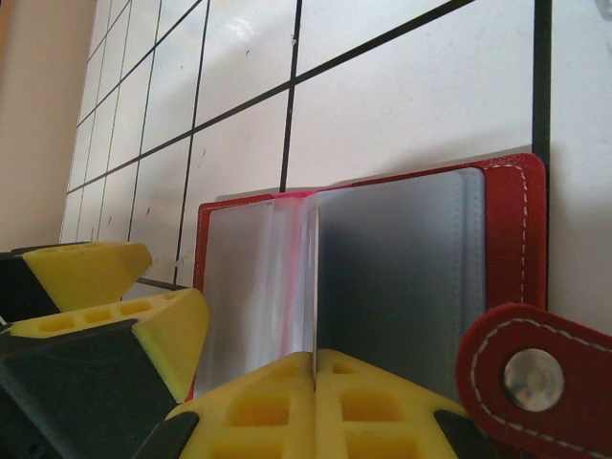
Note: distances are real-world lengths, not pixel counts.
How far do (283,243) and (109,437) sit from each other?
0.085 metres

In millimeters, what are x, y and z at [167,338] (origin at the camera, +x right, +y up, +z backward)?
(-47, -36, -127)

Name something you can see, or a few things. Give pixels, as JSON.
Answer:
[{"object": "thin sheet", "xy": [314, 277]}]

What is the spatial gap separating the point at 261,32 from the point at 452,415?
19.6cm

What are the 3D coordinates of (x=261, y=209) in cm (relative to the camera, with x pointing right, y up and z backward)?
(-1.8, 1.0, -15.6)

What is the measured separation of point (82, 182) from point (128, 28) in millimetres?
196

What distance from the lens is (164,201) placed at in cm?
26.2

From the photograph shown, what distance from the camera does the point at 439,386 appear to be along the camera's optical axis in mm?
93

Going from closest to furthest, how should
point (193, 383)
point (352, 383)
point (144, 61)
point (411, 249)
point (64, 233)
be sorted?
1. point (352, 383)
2. point (411, 249)
3. point (193, 383)
4. point (144, 61)
5. point (64, 233)

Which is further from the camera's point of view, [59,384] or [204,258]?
[204,258]

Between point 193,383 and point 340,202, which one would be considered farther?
point 193,383

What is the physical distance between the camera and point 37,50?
576 millimetres

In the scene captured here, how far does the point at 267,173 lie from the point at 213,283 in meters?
0.058

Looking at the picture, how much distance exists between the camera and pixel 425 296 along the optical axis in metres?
0.100

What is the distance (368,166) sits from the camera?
130 mm

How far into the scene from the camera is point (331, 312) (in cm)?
12.1

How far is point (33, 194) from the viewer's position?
22.18 inches

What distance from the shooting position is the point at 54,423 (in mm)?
106
